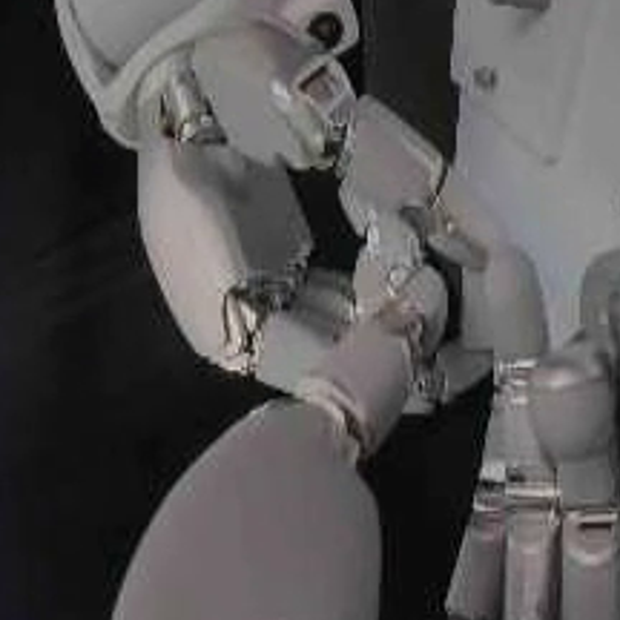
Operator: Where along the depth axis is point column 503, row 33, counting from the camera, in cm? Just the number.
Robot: 23.4
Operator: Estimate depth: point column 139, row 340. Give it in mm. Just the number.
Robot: 1129
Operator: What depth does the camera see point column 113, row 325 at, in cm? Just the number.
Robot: 120.6
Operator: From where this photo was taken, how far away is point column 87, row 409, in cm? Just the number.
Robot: 101.0
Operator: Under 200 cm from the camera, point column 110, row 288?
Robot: Yep
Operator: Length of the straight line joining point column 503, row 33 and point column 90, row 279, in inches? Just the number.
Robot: 59.7
